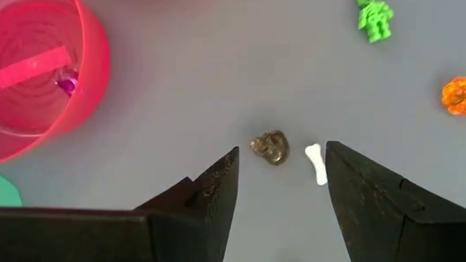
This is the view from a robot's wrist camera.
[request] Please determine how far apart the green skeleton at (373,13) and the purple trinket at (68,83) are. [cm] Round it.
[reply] Roughly 19 cm.
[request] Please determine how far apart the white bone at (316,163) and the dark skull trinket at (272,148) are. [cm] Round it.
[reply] Roughly 3 cm.
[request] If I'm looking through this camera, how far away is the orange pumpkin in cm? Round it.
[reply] Roughly 17 cm.
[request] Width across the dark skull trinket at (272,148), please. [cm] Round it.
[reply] Roughly 2 cm.
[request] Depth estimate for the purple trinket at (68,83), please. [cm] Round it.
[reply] Roughly 18 cm.
